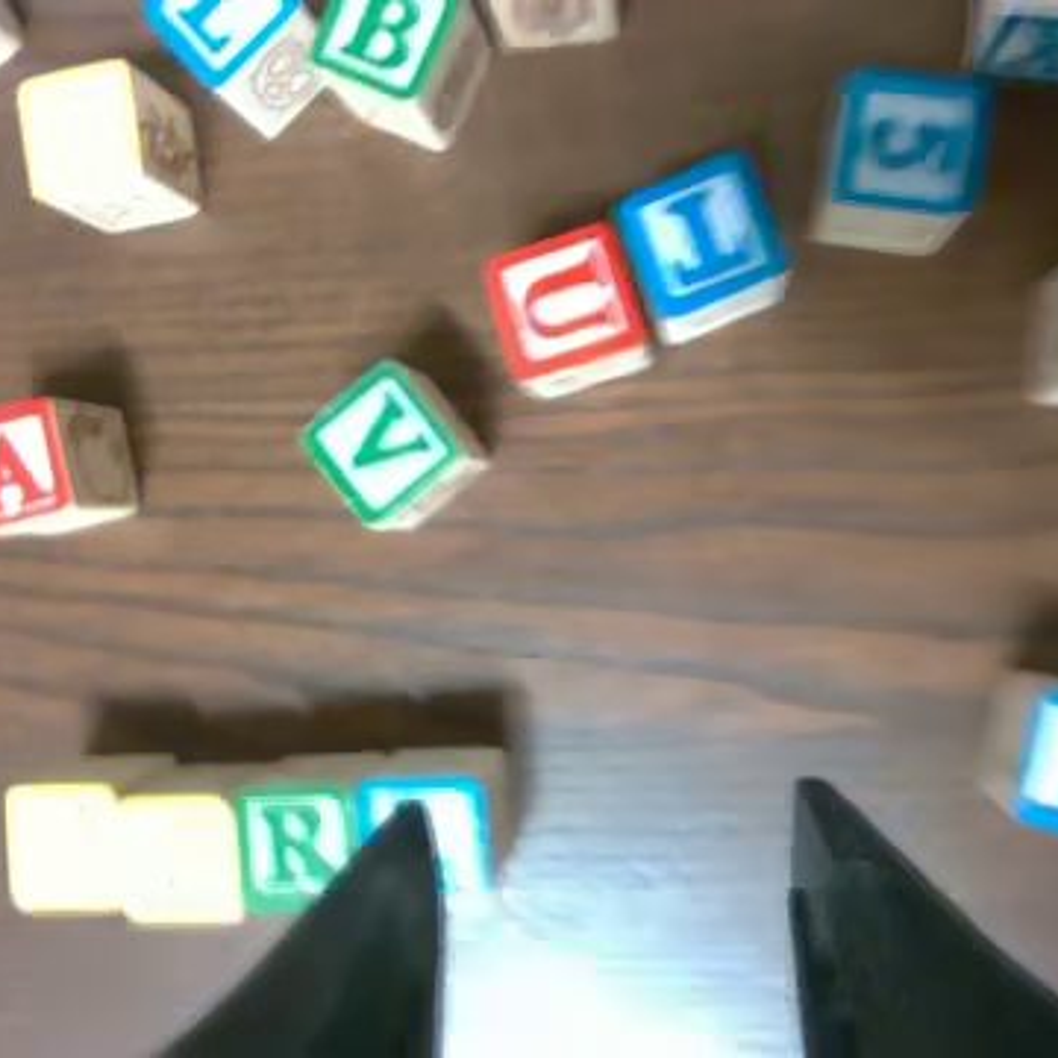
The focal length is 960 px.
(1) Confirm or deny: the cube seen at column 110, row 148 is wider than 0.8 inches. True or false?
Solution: true
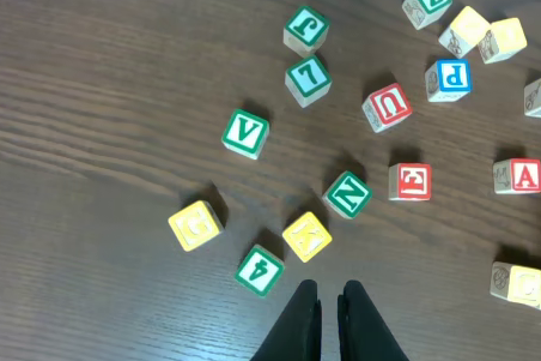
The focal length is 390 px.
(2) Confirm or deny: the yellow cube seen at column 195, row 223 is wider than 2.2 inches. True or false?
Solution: false
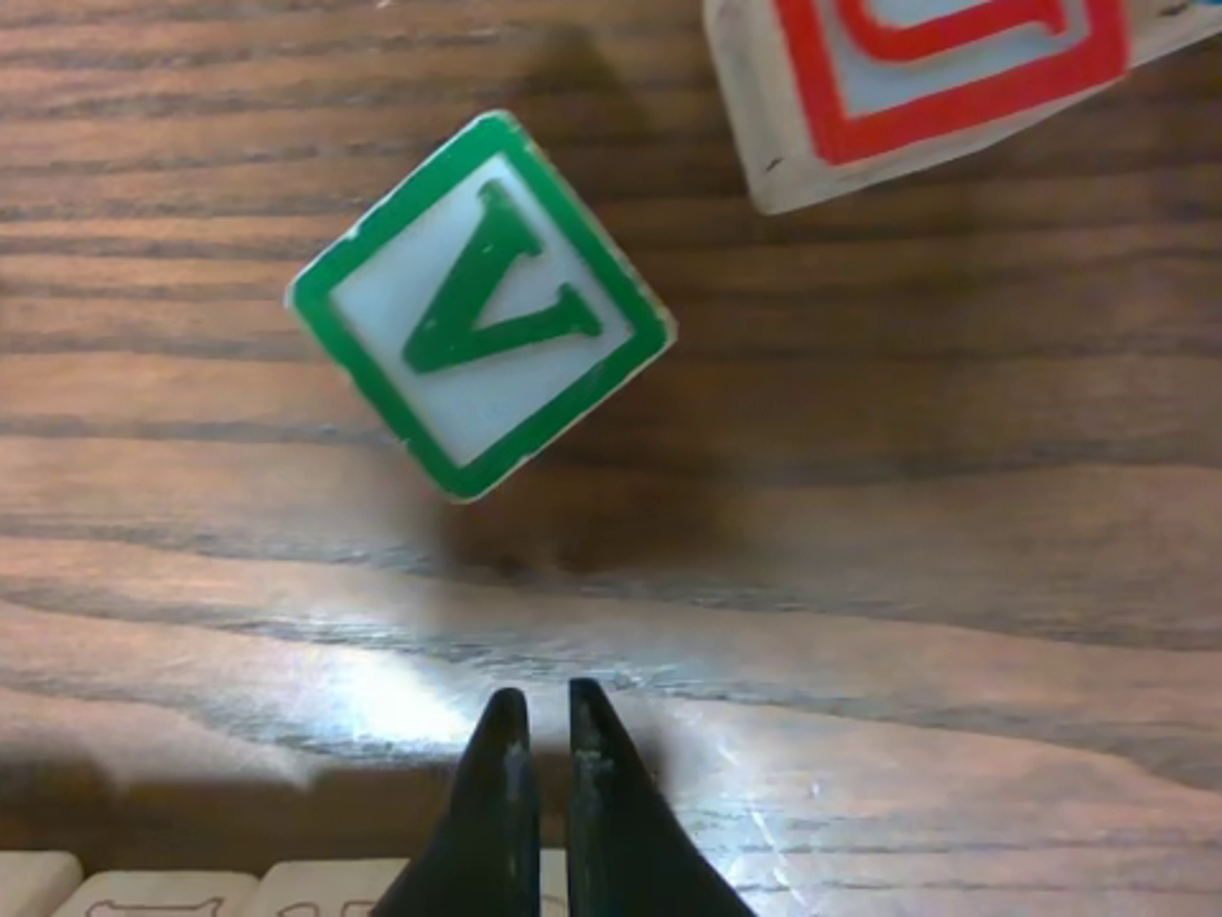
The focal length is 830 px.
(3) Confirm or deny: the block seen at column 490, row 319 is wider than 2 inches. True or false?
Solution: false
